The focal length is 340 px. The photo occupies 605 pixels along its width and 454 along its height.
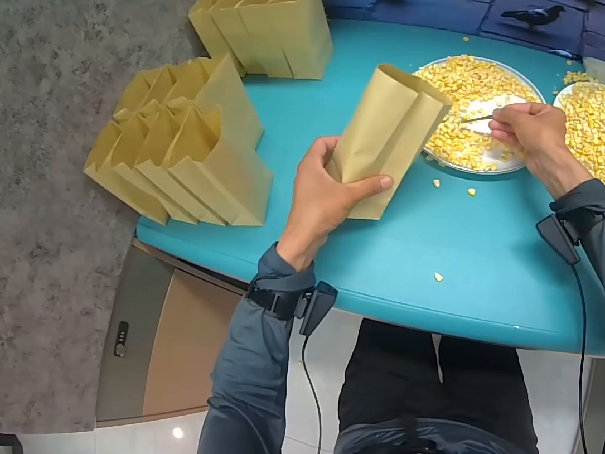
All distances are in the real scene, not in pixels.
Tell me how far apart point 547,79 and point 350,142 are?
440 millimetres

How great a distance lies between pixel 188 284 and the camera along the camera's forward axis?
0.813 m

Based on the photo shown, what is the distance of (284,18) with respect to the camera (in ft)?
1.589

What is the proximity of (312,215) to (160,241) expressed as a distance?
1.168 ft

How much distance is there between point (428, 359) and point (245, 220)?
0.424 metres

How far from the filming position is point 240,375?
15.10 inches

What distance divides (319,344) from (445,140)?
841 mm

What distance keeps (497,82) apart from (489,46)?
0.452ft

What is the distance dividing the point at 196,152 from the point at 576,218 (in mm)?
479

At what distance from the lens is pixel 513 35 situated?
505 millimetres

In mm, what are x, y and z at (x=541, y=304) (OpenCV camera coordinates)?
(308, 108, 364)

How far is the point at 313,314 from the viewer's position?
416mm

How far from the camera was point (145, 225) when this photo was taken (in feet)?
1.966

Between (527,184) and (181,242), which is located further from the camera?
(181,242)

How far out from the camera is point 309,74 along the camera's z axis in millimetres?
595

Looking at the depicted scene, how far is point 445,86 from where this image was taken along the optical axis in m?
0.493

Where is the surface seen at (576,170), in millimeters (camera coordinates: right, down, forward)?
(310, -67, 298)

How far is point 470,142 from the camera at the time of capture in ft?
1.517

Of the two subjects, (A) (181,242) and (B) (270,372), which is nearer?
(B) (270,372)

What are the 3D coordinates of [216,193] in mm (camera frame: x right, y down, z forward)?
(-114, -42, 436)
